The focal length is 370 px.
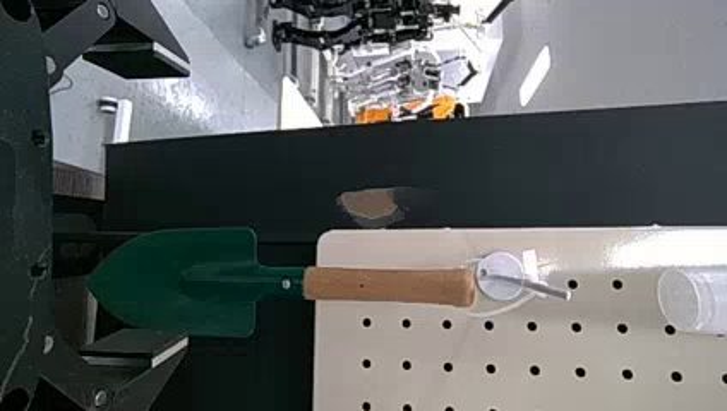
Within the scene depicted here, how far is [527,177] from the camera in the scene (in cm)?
32.5

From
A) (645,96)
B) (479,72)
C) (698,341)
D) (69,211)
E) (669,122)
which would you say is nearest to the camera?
(698,341)

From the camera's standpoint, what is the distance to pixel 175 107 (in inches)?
59.39

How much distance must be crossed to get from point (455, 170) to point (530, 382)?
178 millimetres

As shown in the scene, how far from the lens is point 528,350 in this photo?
0.831ft

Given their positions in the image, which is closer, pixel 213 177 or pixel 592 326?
pixel 592 326

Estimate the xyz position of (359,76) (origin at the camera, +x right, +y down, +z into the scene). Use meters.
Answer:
(-0.041, -1.116, 3.223)

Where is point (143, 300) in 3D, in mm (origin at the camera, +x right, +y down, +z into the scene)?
(-122, 53, 203)

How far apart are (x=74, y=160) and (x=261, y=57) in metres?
1.351

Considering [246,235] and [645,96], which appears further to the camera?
[645,96]

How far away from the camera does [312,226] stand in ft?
1.155

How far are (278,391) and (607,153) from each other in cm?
36.1

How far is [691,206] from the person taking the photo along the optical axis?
0.298 meters

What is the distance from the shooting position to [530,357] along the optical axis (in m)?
0.252

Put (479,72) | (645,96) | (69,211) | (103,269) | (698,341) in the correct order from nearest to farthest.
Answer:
(103,269) < (698,341) < (69,211) < (645,96) < (479,72)

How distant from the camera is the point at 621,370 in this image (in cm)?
24.2

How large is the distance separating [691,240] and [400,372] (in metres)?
0.218

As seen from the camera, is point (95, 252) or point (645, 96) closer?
point (95, 252)

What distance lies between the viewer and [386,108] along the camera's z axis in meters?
3.223

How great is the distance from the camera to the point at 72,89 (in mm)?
1102

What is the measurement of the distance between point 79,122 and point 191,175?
1.028 m

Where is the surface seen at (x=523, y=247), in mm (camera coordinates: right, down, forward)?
(114, 31, 263)

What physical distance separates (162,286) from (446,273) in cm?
15.6
